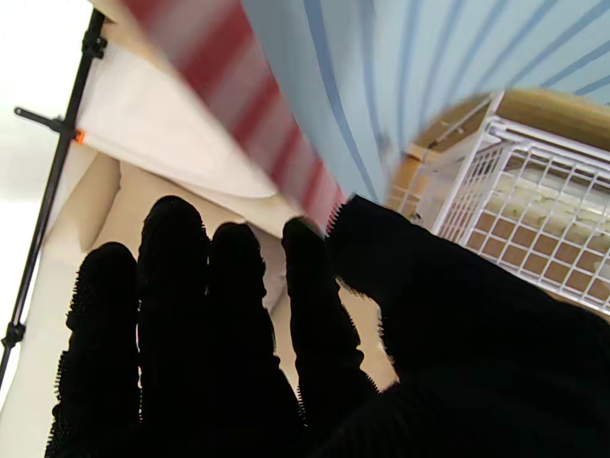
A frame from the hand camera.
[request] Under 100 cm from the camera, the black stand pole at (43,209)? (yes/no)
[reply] yes
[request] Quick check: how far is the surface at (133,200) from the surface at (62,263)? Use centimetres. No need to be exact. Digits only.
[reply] 20
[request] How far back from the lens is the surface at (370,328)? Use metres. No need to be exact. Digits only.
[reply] 0.48
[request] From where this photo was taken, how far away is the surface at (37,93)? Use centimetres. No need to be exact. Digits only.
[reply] 55
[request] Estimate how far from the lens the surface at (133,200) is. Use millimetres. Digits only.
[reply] 590
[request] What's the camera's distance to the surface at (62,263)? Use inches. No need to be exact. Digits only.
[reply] 25
